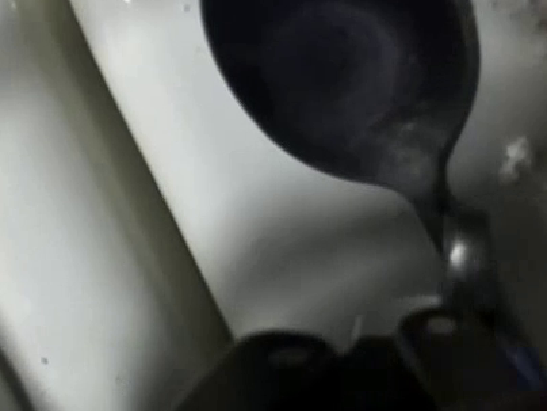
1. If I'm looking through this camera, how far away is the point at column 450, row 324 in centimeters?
12.4 cm
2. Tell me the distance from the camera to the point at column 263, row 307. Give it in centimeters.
18.2 cm
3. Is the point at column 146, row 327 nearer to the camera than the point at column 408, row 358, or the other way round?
The point at column 408, row 358
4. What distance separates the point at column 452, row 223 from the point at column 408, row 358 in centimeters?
5.1 cm
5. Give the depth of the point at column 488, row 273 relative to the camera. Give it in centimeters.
15.2 cm
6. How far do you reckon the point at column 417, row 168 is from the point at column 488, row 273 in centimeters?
2.3 cm
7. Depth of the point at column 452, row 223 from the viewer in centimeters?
16.6 cm
